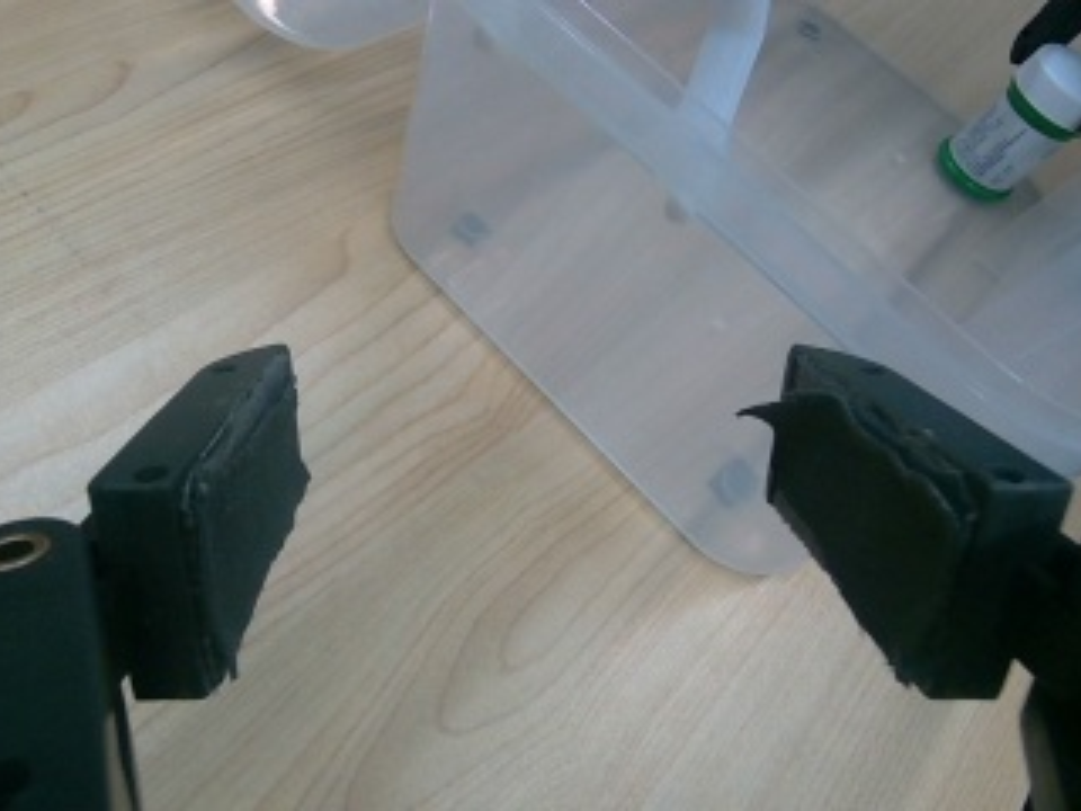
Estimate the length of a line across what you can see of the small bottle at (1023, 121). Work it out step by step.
Physical span ≈ 3.0 cm
Edges: (1002, 100), (1052, 150)
Span in the image = √((1052 - 1002)² + (150 - 100)²) = 71 px
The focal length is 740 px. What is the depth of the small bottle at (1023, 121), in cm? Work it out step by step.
Distance from the camera = focal length × physical span / span in the image = 740 × 3.0 / 71 = 31.3 cm
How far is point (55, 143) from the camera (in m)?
0.223
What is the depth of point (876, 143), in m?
0.342
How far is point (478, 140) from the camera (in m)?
0.187
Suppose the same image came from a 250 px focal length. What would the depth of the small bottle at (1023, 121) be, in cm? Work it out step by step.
Distance from the camera = focal length × physical span / span in the image = 250 × 3.0 / 71 = 10.6 cm
